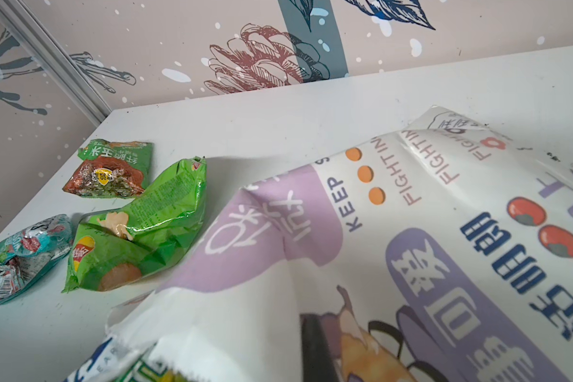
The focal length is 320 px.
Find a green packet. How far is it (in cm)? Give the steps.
Location: (131, 241)
Edge pixels: (123, 207), (161, 270)
Size in pixels = √((161 - 123)² + (270 - 207)²) = 74 px
Real size ≈ 8.3 cm
Depth = focal length × real size / size in pixels = 320 × 8.3 / 74 = 35.9 cm
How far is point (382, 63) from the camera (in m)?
0.54
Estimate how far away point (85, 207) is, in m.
0.55
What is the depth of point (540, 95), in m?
0.39
